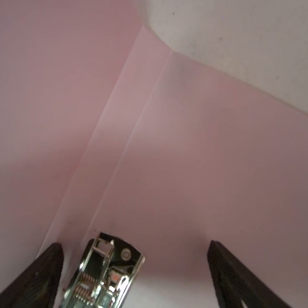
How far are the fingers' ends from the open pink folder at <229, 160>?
About 72 mm.
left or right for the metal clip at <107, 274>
Left.
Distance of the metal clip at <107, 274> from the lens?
About 93 mm.
